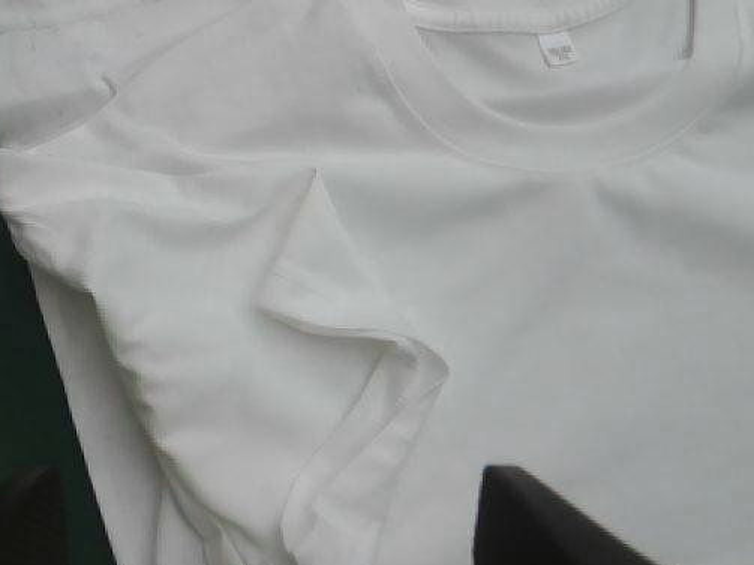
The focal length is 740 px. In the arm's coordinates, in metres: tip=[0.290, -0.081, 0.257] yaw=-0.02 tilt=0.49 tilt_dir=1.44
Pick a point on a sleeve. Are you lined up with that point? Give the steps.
Sleeve: at (287, 382)
Where the gripper would land: (250, 458)
Gap right in the image: about 0.016 m
Gap up in the image: about 0.030 m
Image right, in the arm's axes = (cos(yaw), sin(yaw)) = (cos(-0.02), sin(-0.02)) = (1.000, -0.020)
Image up, in the arm's axes = (-sin(yaw), cos(yaw)) = (0.020, 1.000)
Move = gap right * image right + gap up * image up = 0.016 * (1.000, -0.020) + 0.030 * (0.020, 1.000) = (0.017, 0.030) m
New position = tip + move = (0.290, -0.081) + (0.017, 0.030) = (0.307, -0.051) m
Distance to move = sqrt(0.017^2 + 0.030^2) = 0.034 m
Lined up (within 0.02 m)? 0.034 >= 0.02, so no
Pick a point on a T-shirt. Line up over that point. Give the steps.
T-shirt: at (390, 246)
Where the gripper would land: (250, 458)
Gap right in the image: about 0.061 m
Gap up in the image: about 0.087 m
Image right, in the arm's axes = (cos(yaw), sin(yaw)) = (cos(-0.02), sin(-0.02)) = (1.000, -0.020)
Image up, in the arm's axes = (-sin(yaw), cos(yaw)) = (0.020, 1.000)
Move = gap right * image right + gap up * image up = 0.061 * (1.000, -0.020) + 0.087 * (0.020, 1.000) = (0.063, 0.086) m
New position = tip + move = (0.290, -0.081) + (0.063, 0.086) = (0.353, 0.005) m
Distance to move = sqrt(0.063^2 + 0.086^2) = 0.107 m
Already lined up (within 0.02 m)? 0.107 >= 0.02, so no
